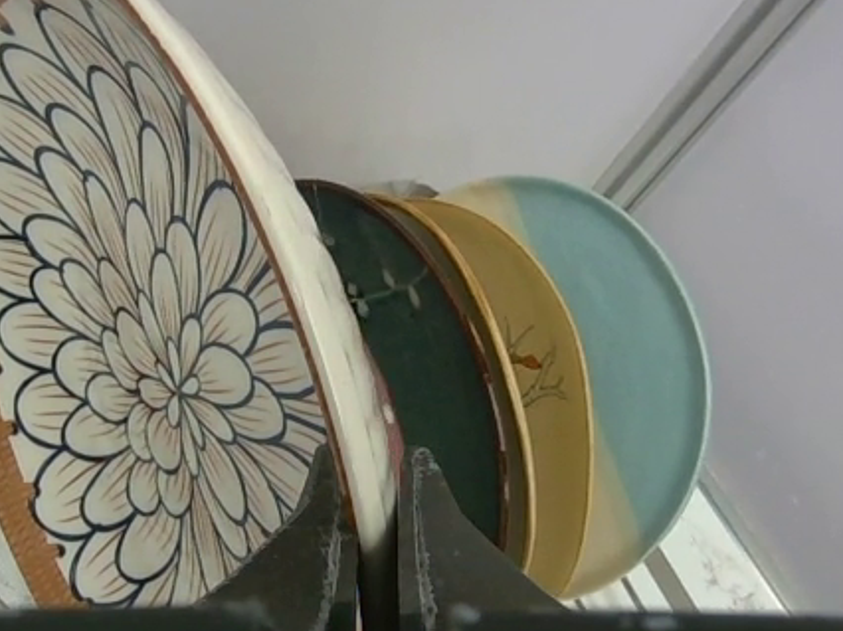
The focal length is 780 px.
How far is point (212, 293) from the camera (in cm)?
17.1
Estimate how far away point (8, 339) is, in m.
0.22
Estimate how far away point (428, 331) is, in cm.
26.5
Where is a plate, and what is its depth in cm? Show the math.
Position in the image: (622, 291)
Endpoints: (541, 178), (657, 542)
Size in the image = √((657 - 541)² + (542 - 178)²) = 382 px
Real size ≈ 17.3 cm
Distance from the camera = focal length · real size / size in the image = 780 · 17.3 / 382 = 35.3 cm
